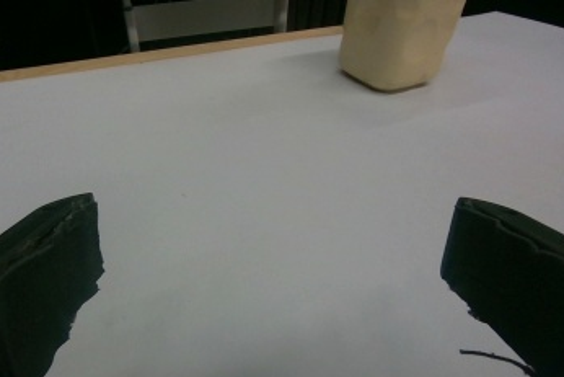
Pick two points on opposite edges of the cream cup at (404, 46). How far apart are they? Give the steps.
True size ≈ 9.8 cm
Edges: (341, 46), (447, 46)
Size in pixels = 447 − 341 = 106 px
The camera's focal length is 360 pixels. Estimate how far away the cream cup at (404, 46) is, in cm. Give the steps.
Depth = focal length × true size / size in pixels = 360 × 9.8 / 106 = 33.3 cm
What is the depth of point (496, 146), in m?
0.278
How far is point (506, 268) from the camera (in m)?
0.075
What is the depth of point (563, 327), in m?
0.065
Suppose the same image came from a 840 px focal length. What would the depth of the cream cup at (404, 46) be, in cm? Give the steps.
Depth = focal length × true size / size in pixels = 840 × 9.8 / 106 = 77.7 cm
